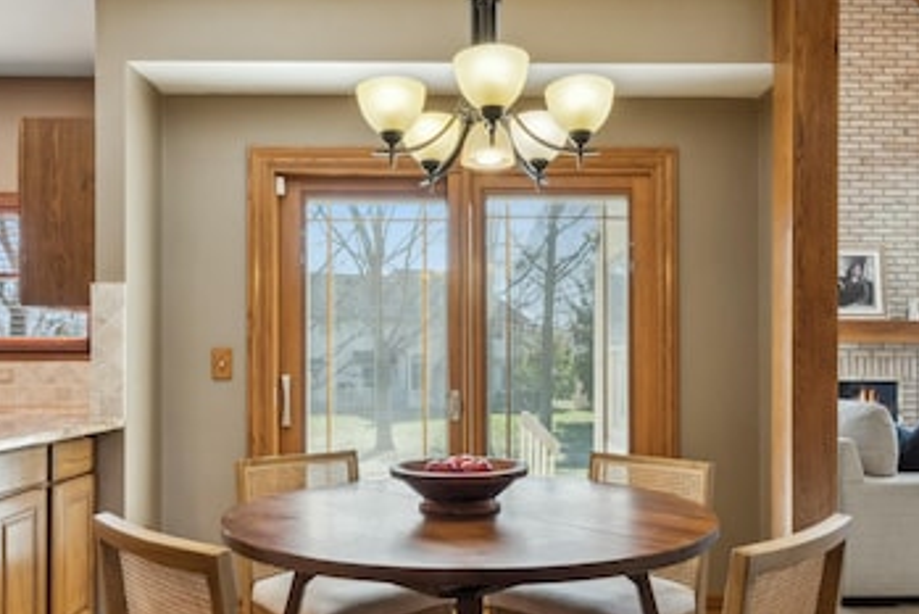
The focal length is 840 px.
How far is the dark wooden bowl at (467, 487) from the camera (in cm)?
197.0
